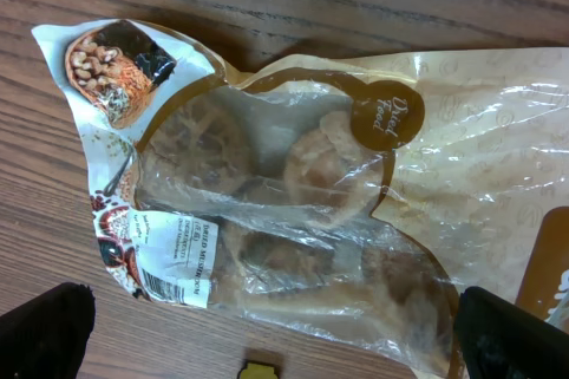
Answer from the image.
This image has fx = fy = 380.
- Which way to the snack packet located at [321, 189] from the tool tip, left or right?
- Looks like right.
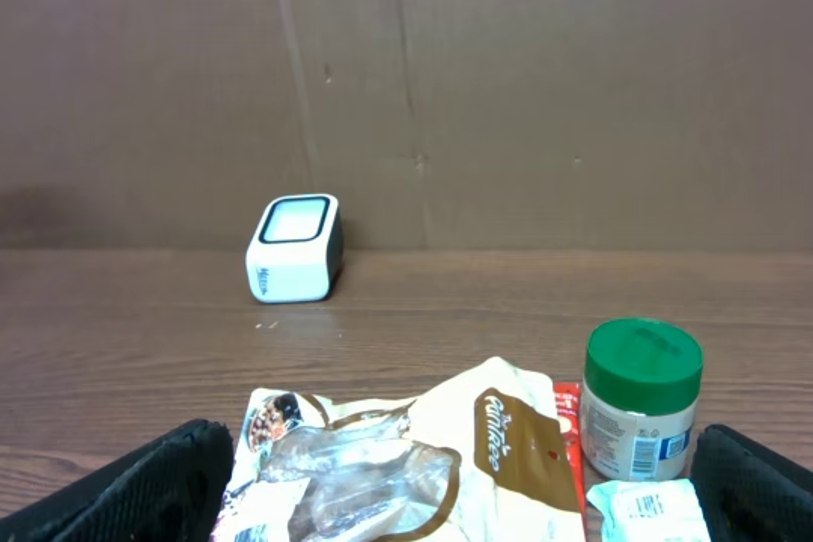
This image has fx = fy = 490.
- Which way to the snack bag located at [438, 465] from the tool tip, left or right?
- Looks like left.
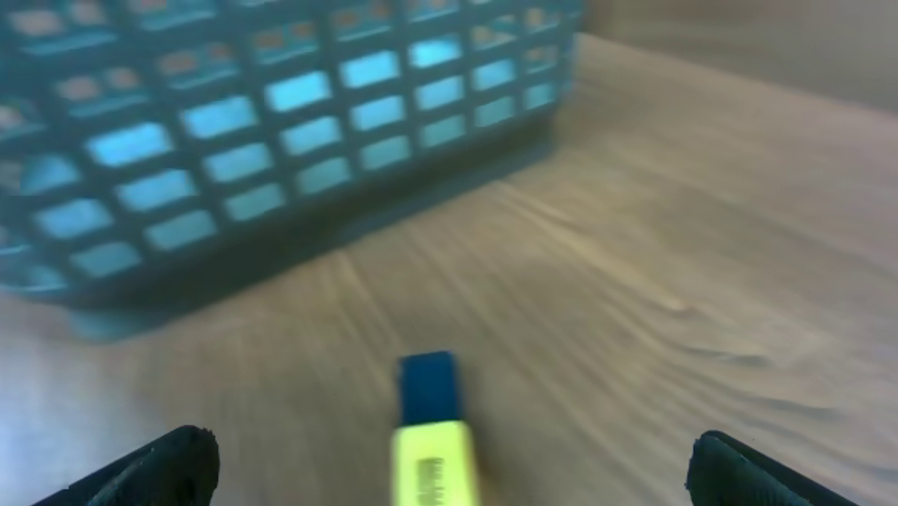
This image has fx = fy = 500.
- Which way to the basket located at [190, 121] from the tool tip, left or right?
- Looks like left.
